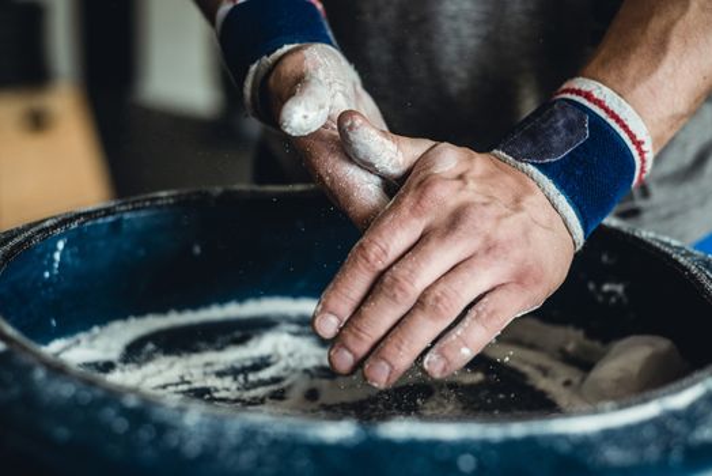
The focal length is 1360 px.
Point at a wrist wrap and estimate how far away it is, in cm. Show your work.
Location: (580, 153)
Opposite edges: (572, 79), (582, 245)
Size in pixels = √((582 - 572)² + (245 - 79)²) = 166 px
Real size ≈ 9.0 cm
Distance = focal length · real size / size in pixels = 1360 · 9.0 / 166 = 73.7 cm
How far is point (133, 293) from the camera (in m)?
0.830
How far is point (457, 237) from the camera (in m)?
0.678
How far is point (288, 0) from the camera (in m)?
0.828
